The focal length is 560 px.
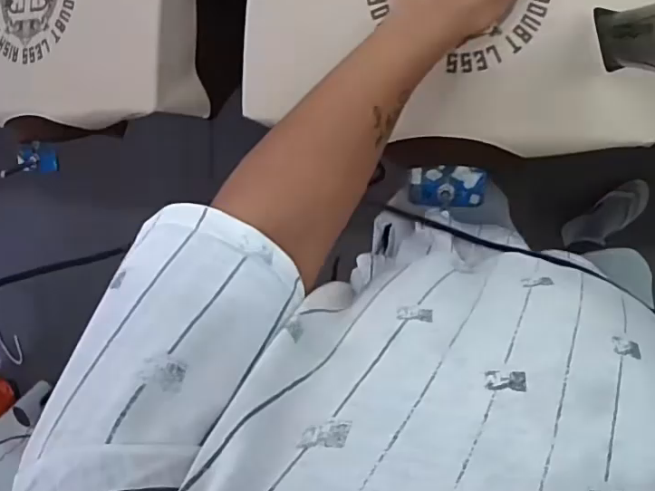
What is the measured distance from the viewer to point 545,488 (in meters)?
0.208

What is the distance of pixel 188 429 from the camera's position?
0.227 m

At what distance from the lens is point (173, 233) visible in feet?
1.062

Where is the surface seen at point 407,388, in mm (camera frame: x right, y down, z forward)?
(36, 70, 265)

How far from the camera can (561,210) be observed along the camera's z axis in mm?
1267

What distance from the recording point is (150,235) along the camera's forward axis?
0.326 m

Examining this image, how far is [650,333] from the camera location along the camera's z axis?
32.6 centimetres

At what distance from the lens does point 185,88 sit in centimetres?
59.0

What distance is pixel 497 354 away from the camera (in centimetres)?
28.8

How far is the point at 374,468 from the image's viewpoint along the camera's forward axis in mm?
214
